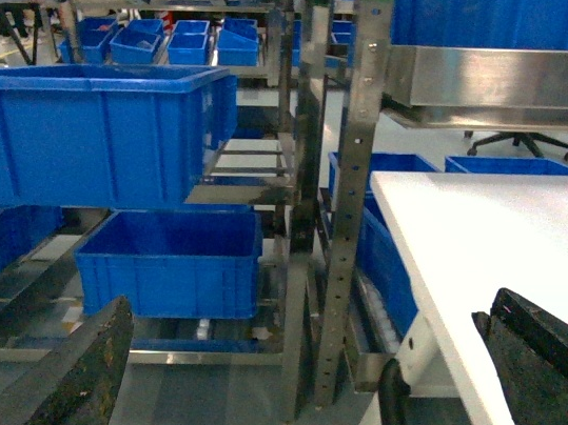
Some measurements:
Tell me the distance between the camera and the table located at <485, 238>. A rough figure will do. -> 20 inches.
Tell me the distance between the camera and the large deep blue crate located at <75, 132>. A rough figure will do. -> 21 inches.
Tell me the distance between the camera and the spot at <236, 322>. A rough figure will do. -> 51 inches.
Tell me the distance between the camera and the spot at <492, 315>. A rough figure will do. -> 4 inches.
Tell me the distance between the camera and the spot at <27, 300>. A rough figure will do. -> 40 inches.
Tell me the distance between the camera and the spot at <161, 297>. A rough figure will do. -> 39 inches.
